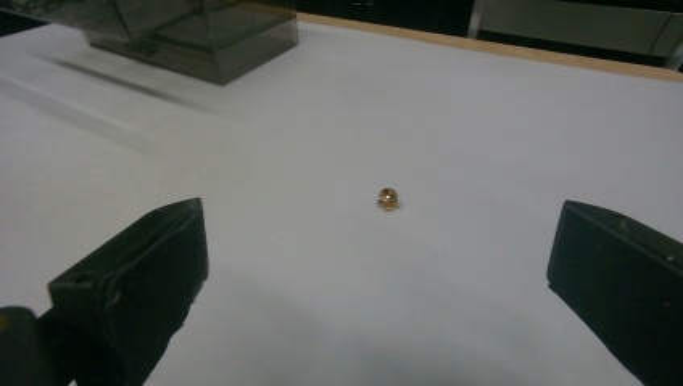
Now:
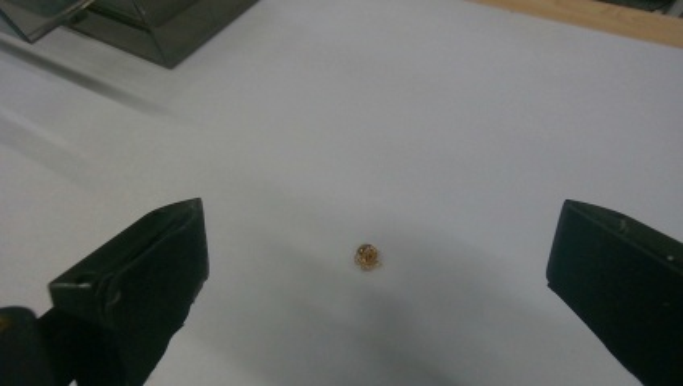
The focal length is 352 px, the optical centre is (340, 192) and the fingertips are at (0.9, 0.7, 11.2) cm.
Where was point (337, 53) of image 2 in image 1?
[359, 80]
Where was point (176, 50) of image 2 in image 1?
[229, 71]
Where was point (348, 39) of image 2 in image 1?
[368, 72]
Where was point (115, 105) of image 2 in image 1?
[176, 107]
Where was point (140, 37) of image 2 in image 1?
[201, 63]
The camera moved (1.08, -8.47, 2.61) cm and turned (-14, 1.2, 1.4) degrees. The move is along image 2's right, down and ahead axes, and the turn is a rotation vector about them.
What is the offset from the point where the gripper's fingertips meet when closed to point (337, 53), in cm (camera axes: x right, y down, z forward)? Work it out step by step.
Same point in image 1: (359, 80)
Lens distortion: small
Without the rotation = (359, 80) rotated by (14, -1.2, -1.4) degrees = (349, -25)
Disparity in y = -25 - 53 = -78 px
Pixels from centre = -25 - 192 = -217 px
Depth = (focal length × move down - pixels from centre × move ahead) / disparity = (352 × (-8.47) - (-217) × 2.61) / (-78) = (-2981.44 - (-566.37)) / (-78) = -2415.07 / (-78) = 31.0 cm
Right of the camera = (x - centre x) × depth / focal length = (337 - 340) × 31.0 / 352 = -0.3 cm
Down from the camera = (y - centre y) × depth / focal length = (53 - 192) × 31.0 / 352 = -12.2 cm
From the fingertips = (right, down, depth) - fingertips = (-0.3, -12.2, 31.0) - (0.9, 0.7, 11.2) = (-1.2, -12.9, 19.8) cm
Between the fingers? no
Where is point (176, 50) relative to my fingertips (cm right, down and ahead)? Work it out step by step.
Same point in image 1: (229, 71)
Lens distortion: small
Without the rotation = (229, 71) rotated by (14, -1.2, -1.4) degrees = (202, -34)
Disparity in y = -34 - 50 = -84 px
Pixels from centre = -34 - 192 = -226 px
Depth = (focal length × move down - pixels from centre × move ahead) / disparity = (352 × (-8.47) - (-226) × 2.61) / (-84) = (-2981.44 - (-589.86)) / (-84) = -2391.58 / (-84) = 28.5 cm
Right of the camera ≈ -13.5 cm
Down from the camera ≈ -11.6 cm
From the fingertips = (right, down, depth) - fingertips = (-13.5, -11.6, 28.5) - (0.9, 0.7, 11.2) = (-14.4, -12.3, 17.3) cm
Between the fingers? no
